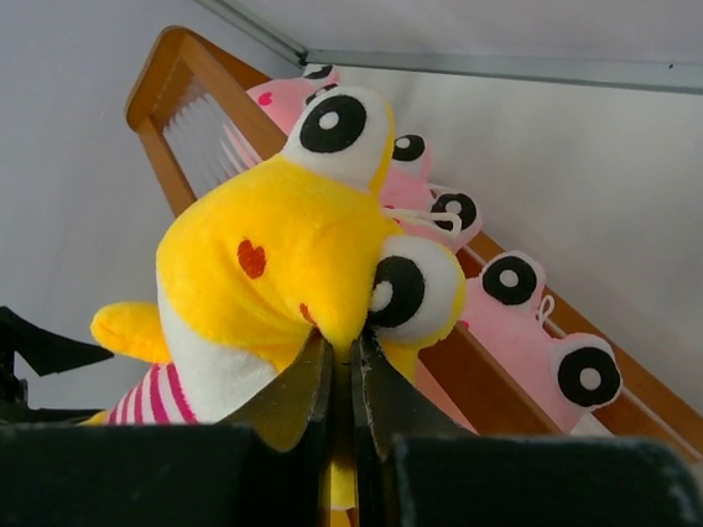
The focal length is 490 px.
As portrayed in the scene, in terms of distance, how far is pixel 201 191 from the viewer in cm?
36.1

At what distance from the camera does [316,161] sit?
0.162 metres

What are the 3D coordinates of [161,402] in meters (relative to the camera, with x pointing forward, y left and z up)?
(0.192, 0.075, -0.055)

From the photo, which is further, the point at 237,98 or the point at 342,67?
the point at 342,67

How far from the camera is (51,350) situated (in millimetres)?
515

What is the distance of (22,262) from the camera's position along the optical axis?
0.739 meters

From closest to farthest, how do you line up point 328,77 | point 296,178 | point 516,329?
1. point 296,178
2. point 516,329
3. point 328,77

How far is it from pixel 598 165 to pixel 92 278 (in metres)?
0.766

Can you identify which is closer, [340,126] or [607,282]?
[340,126]

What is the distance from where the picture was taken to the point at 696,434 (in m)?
0.329

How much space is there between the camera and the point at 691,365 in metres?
0.359

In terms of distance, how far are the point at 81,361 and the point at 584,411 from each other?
515 millimetres

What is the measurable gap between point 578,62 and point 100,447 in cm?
54.9

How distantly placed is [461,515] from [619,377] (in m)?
0.232

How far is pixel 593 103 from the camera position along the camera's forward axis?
457mm

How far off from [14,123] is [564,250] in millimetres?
728

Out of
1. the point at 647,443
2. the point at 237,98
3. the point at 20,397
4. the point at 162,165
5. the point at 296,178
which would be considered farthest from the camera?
the point at 20,397

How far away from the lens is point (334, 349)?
12.5 cm

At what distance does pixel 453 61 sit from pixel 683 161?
0.300 metres

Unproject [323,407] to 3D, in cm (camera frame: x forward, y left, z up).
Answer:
(8.5, 0.5, -2.5)

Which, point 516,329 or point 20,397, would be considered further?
point 20,397

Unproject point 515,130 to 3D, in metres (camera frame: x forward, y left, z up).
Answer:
(0.512, -0.174, 0.142)

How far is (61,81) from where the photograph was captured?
2.259 ft
